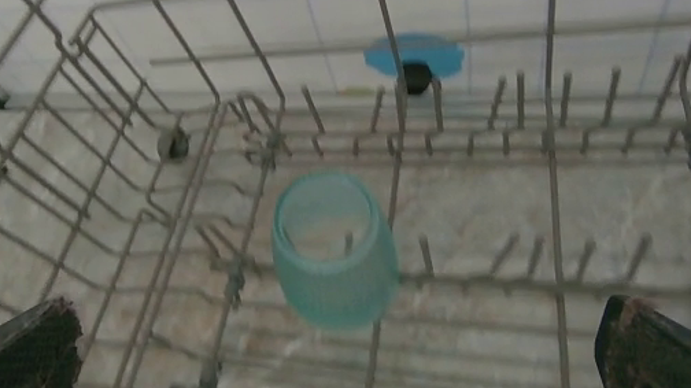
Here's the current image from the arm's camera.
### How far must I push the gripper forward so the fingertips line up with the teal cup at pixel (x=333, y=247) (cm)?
14.1

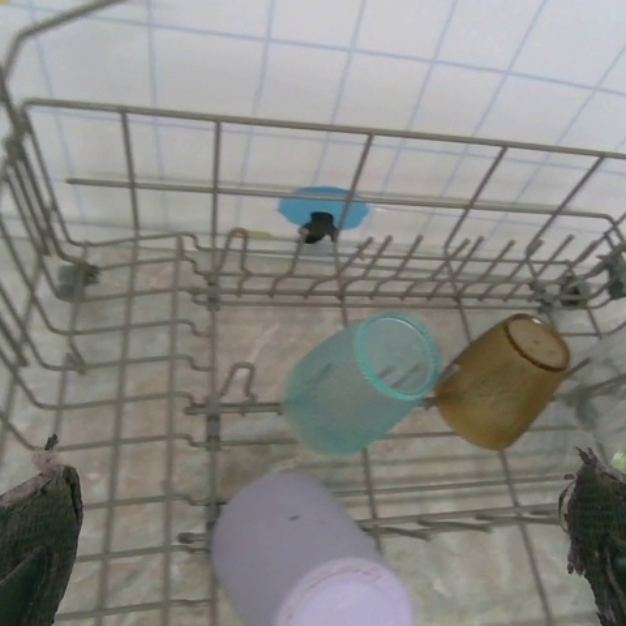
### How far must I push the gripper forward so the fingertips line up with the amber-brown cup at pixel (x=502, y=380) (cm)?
20.6

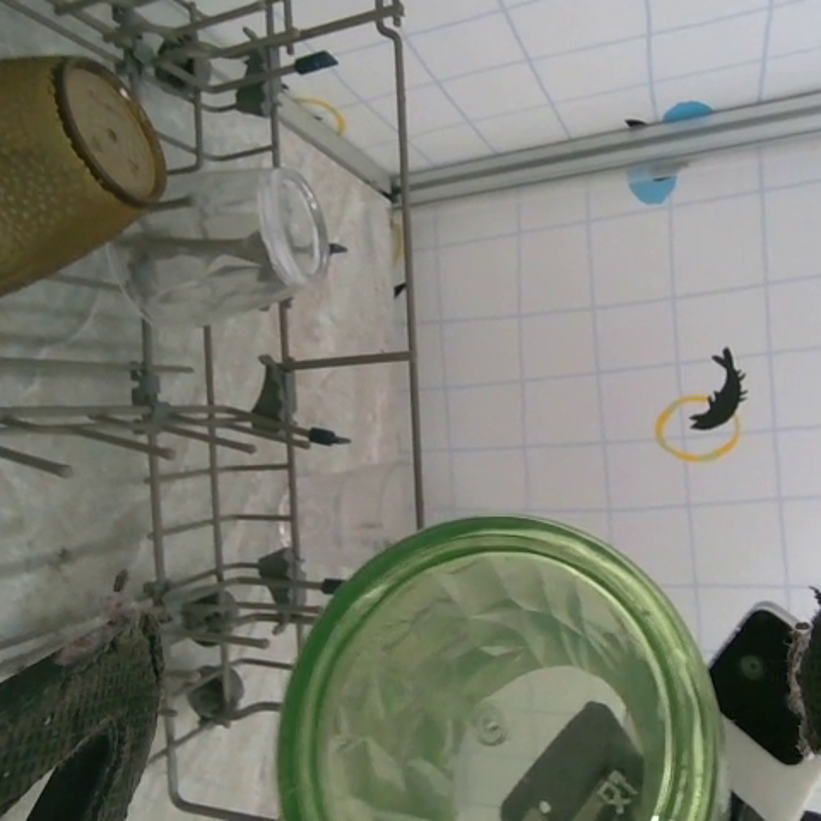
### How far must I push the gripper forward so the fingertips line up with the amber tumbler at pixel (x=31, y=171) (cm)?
14.3

